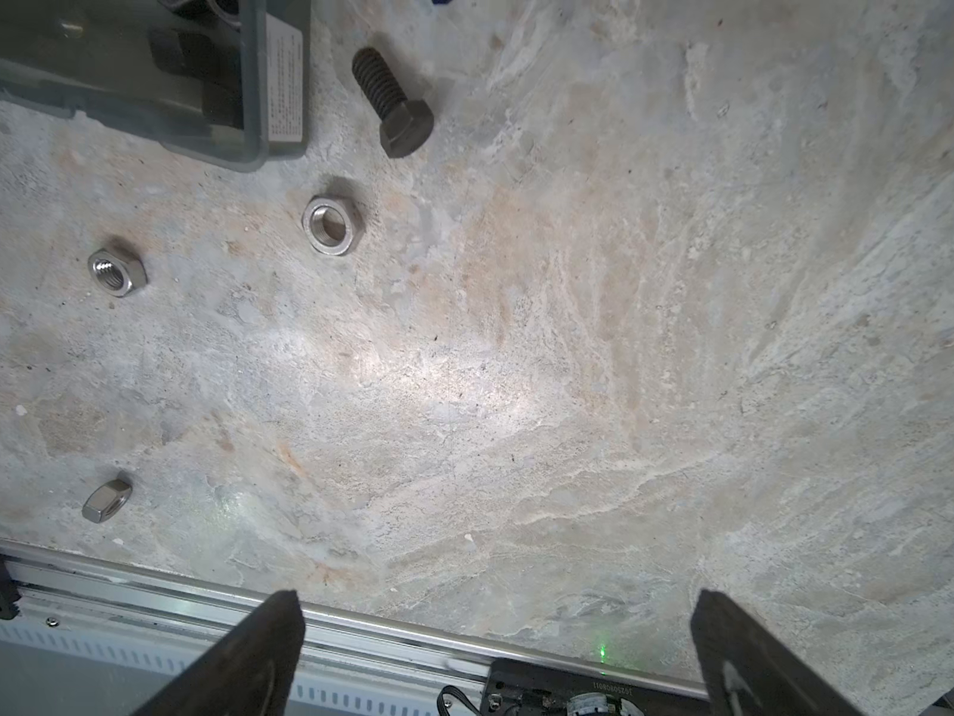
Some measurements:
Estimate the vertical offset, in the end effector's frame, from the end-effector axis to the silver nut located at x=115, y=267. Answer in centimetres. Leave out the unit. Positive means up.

4.7

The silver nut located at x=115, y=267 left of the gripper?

yes

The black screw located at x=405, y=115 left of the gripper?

yes

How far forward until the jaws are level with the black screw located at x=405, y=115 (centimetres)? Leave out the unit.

12.2

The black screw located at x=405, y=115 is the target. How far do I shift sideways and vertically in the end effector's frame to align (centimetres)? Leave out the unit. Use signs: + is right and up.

[-3.2, 10.5]

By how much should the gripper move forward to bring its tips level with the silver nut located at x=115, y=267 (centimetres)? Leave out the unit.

14.9

